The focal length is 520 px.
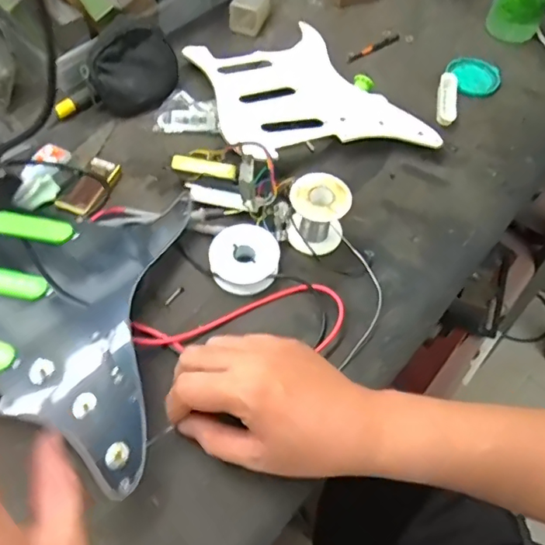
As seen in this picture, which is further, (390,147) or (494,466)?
(390,147)

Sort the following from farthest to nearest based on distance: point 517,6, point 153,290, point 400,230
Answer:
1. point 517,6
2. point 400,230
3. point 153,290

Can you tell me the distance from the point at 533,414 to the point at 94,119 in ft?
1.694

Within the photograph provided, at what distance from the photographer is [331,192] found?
0.469m

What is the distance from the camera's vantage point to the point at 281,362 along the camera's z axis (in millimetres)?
370

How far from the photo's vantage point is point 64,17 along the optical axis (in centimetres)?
55.8

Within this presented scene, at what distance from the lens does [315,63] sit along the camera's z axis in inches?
24.74

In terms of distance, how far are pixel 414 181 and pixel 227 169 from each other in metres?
0.199

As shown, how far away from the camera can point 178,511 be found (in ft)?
1.245

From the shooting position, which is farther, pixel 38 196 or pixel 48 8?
pixel 48 8

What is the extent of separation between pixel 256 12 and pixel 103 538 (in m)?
0.586

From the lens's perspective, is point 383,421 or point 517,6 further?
point 517,6

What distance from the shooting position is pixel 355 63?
643 millimetres

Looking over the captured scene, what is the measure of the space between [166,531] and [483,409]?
0.246 metres

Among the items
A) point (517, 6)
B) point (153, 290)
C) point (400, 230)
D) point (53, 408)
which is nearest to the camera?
point (53, 408)

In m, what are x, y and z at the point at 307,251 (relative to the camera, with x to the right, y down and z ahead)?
(0.033, -0.019, 0.497)

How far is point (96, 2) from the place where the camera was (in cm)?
55.7

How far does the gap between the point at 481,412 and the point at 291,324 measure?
0.167 meters

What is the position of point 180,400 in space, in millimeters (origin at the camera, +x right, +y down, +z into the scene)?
(-63, 88, 361)

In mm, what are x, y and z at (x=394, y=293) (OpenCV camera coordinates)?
(113, 19, 483)

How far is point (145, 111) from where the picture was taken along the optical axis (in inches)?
23.42

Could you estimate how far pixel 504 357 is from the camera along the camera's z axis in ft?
4.169

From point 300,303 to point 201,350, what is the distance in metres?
0.118
